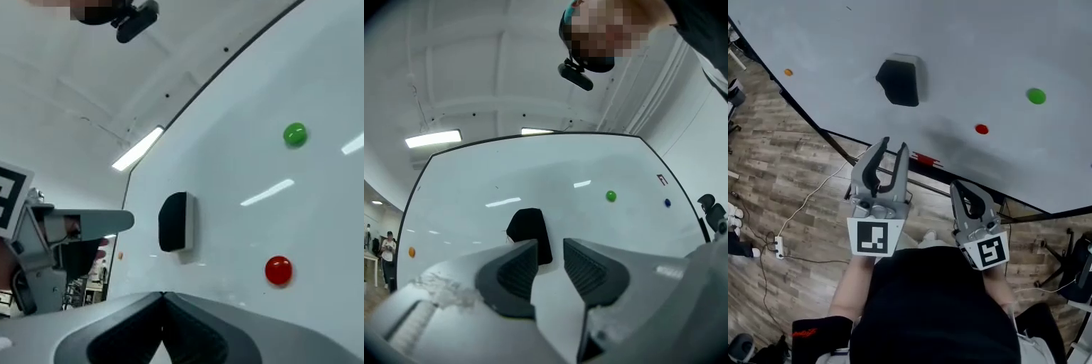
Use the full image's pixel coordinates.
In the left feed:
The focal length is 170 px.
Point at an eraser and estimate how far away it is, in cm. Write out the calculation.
Position in the image: (174, 221)
Endpoints: (176, 192), (176, 251)
Size in the image = 251 - 192 = 59 px
True size ≈ 11.1 cm
Distance = focal length · true size / size in the image = 170 · 11.1 / 59 = 32.0 cm
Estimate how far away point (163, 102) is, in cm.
246.6
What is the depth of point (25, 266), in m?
0.12
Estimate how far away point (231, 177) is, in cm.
26.1
